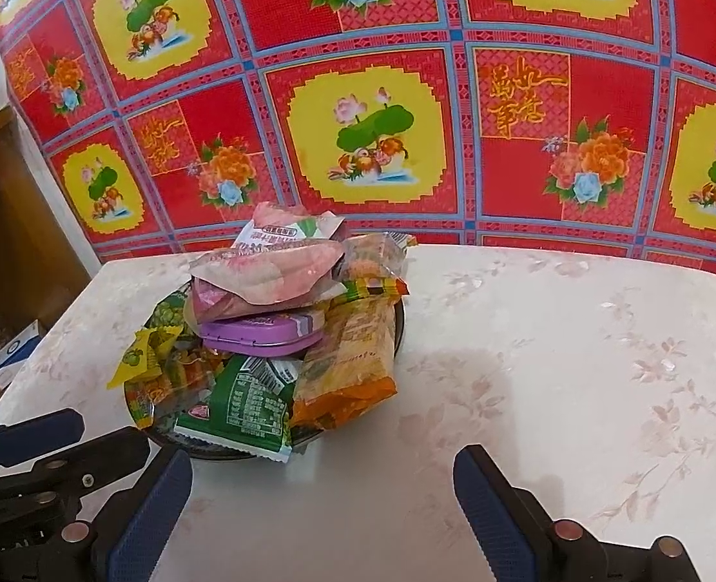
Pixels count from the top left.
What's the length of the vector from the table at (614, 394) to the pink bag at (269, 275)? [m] 0.180 metres
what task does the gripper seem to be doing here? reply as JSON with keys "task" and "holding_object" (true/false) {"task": "probably picking up or sorting packaged items from the pile on the table", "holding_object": false}
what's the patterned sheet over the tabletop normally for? Covering and protecting the table
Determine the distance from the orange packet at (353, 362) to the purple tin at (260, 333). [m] 0.043 metres
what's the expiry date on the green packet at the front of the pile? Can't tell, no expiry date is readable in the photo.
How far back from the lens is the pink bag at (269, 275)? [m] 0.165 metres
